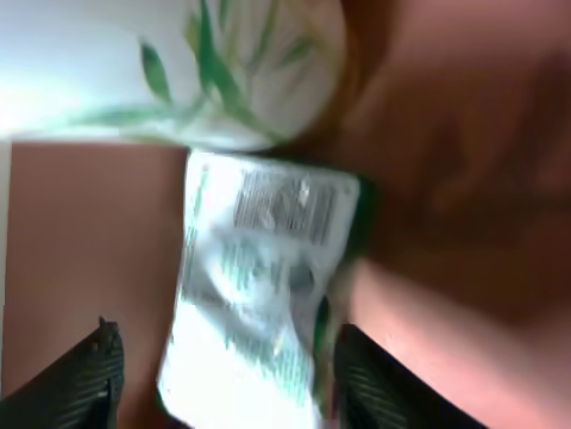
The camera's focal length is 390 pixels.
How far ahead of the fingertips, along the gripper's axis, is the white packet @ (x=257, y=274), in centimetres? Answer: 2.2
